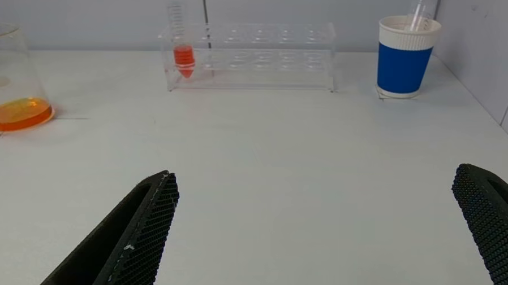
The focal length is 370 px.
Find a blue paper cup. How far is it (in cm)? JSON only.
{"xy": [406, 46], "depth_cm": 45.2}
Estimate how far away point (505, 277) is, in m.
0.095
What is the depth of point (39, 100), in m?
0.442
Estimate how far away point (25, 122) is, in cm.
43.2
